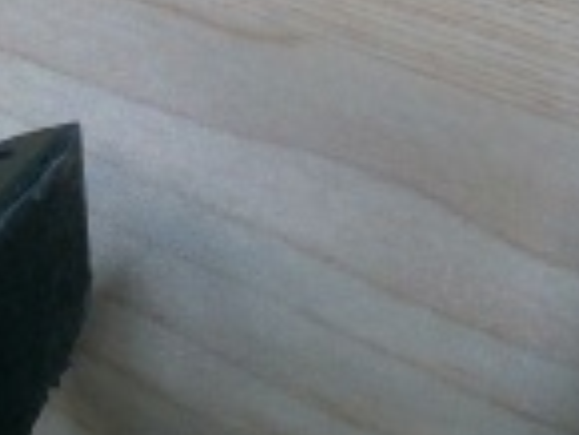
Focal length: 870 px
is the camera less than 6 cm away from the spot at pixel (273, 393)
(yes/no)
no
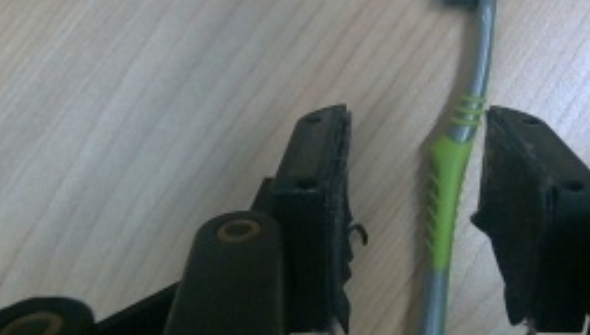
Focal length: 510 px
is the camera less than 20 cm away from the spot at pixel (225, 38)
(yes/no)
yes
